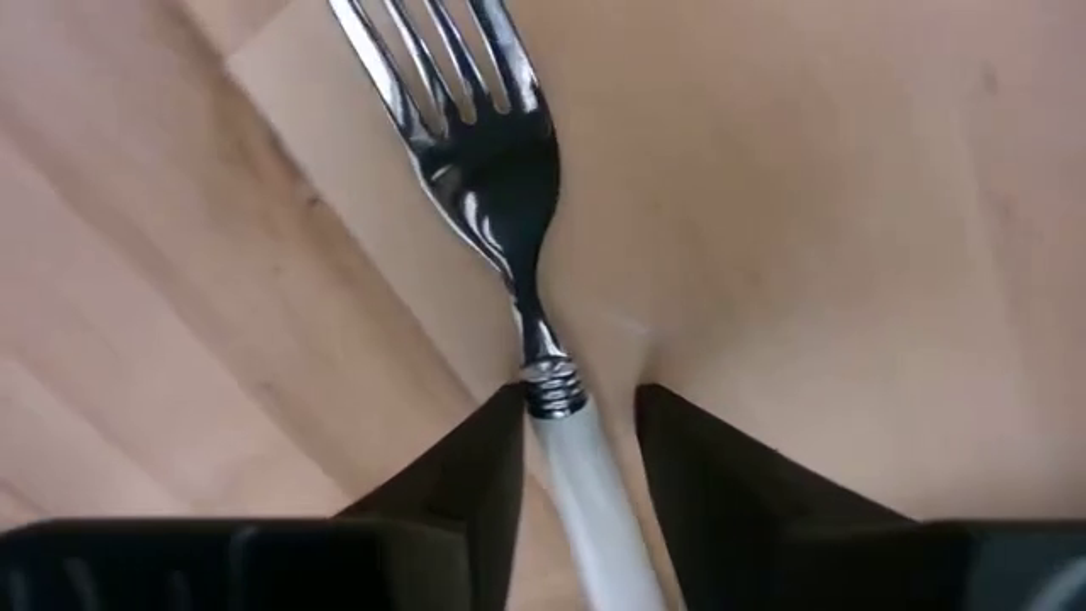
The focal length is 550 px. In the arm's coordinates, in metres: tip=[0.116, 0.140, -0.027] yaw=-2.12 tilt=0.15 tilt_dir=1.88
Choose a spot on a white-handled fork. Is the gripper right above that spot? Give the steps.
White-handled fork: pixel (484, 153)
Spot straight below the gripper: (593, 402)
Offset right in the image ~ -0.016 m
Offset up in the image ~ 0.051 m
Image right, in the arm's axes = (cos(yaw), sin(yaw)) = (cos(-2.12), sin(-2.12)) = (-0.522, -0.853)
Image up, in the arm's axes = (-sin(yaw), cos(yaw)) = (0.853, -0.522)
Move = offset right * image right + offset up * image up = -0.016 * (-0.522, -0.853) + 0.051 * (0.853, -0.522) = (0.052, -0.013) m
New position = tip + move = (0.116, 0.140) + (0.052, -0.013) = (0.168, 0.127) m
Length of the move = sqrt(0.052**2 + (-0.013)**2) = 0.054 m
Lined up (within 0.02 m)? 0.054 >= 0.02, so no
